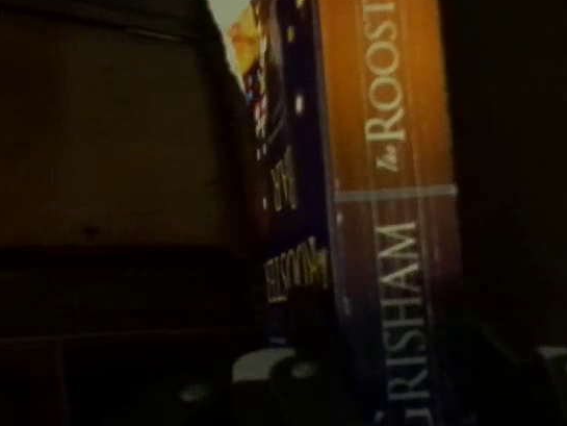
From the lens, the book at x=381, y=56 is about fifteen centimetres away.
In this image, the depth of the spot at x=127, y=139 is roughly forty-five centimetres.
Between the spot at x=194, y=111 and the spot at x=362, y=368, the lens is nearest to the spot at x=362, y=368.
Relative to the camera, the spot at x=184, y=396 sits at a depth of twelve centimetres.
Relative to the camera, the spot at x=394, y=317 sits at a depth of fourteen centimetres.
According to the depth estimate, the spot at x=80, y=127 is forty-three centimetres from the camera.
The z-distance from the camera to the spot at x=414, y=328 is fourteen centimetres.
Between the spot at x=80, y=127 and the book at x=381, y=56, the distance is thirty-one centimetres.
